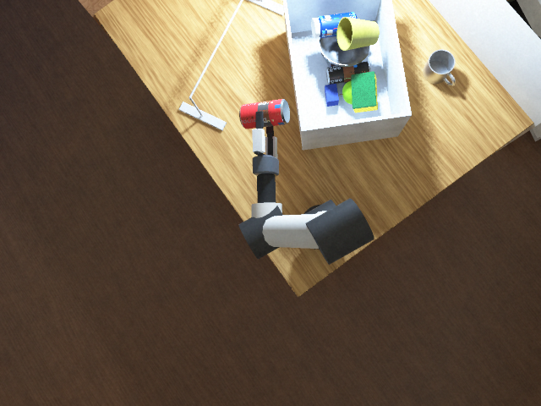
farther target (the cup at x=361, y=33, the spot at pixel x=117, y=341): The spot at pixel x=117, y=341.
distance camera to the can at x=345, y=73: 1.6 m.
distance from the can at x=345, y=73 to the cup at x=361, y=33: 0.2 m.
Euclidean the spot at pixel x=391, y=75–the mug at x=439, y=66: 0.2 m.
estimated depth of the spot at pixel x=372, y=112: 1.6 m.
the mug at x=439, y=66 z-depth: 1.6 m.
